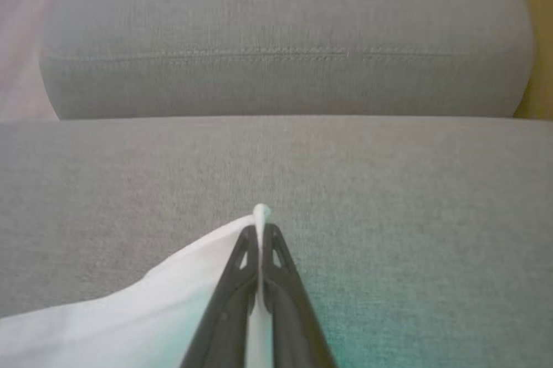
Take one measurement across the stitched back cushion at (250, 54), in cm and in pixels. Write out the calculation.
True span ≈ 50.3 cm
Edges: (41, 54), (532, 54)
Apparent span = 532 - 41 = 491 px
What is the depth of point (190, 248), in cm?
13.5
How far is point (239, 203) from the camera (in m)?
0.147
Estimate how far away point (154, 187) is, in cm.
15.7
